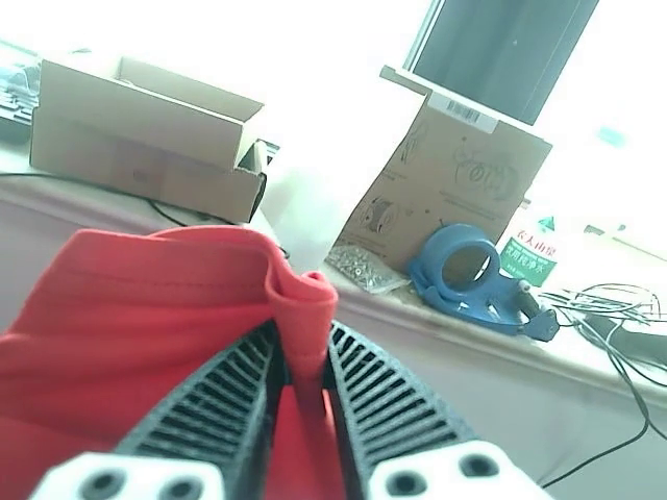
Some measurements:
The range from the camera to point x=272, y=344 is 4.6 inches.
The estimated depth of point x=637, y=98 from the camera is 34.5 inches.
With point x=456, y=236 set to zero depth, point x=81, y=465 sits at -17.0 inches.
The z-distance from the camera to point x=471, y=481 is 2.9 inches.
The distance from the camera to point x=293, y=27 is 33.1 inches.
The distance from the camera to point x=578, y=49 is 32.4 inches.
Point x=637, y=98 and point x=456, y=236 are 24.6 inches apart.
